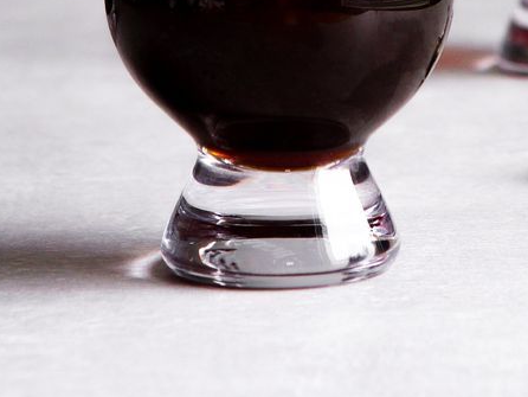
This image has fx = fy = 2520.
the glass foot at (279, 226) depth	462 millimetres.
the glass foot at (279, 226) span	41 millimetres.
